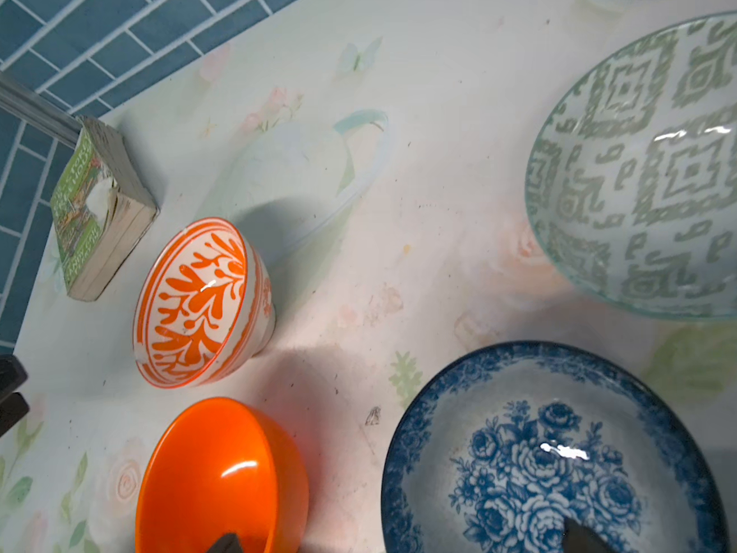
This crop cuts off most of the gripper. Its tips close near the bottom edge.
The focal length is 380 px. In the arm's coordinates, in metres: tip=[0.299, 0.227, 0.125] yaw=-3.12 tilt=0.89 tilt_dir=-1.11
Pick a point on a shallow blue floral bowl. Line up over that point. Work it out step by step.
Shallow blue floral bowl: at (533, 437)
Spot straight below the gripper: (498, 506)
Offset right in the picture ~ 0.020 m
Offset up in the picture ~ 0.030 m
Picture right, in the arm's axes = (cos(yaw), sin(yaw)) = (cos(-3.12), sin(-3.12)) = (-1.000, -0.022)
Picture up, in the arm's axes = (-sin(yaw), cos(yaw)) = (0.022, -1.000)
Move = offset right * picture right + offset up * picture up = 0.020 * (-1.000, -0.022) + 0.030 * (0.022, -1.000) = (-0.019, -0.030) m
Target = tip + move = (0.299, 0.227) + (-0.019, -0.030) = (0.280, 0.197) m
Distance to move = sqrt((-0.019)**2 + (-0.030)**2) = 0.036 m
Lined up to begin with (within 0.02 m)? 0.036 >= 0.02, so no
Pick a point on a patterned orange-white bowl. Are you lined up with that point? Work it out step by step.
Patterned orange-white bowl: at (205, 308)
Spot straight below the gripper: (498, 506)
Offset right in the picture ~ -0.207 m
Offset up in the picture ~ 0.121 m
Picture right, in the arm's axes = (cos(yaw), sin(yaw)) = (cos(-3.12), sin(-3.12)) = (-1.000, -0.022)
Picture up, in the arm's axes = (-sin(yaw), cos(yaw)) = (0.022, -1.000)
Move = offset right * picture right + offset up * picture up = -0.207 * (-1.000, -0.022) + 0.121 * (0.022, -1.000) = (0.210, -0.116) m
Target = tip + move = (0.299, 0.227) + (0.210, -0.116) = (0.509, 0.111) m
Distance to move = sqrt(0.210**2 + (-0.116)**2) = 0.240 m
Lined up (within 0.02 m)? 0.240 >= 0.02, so no
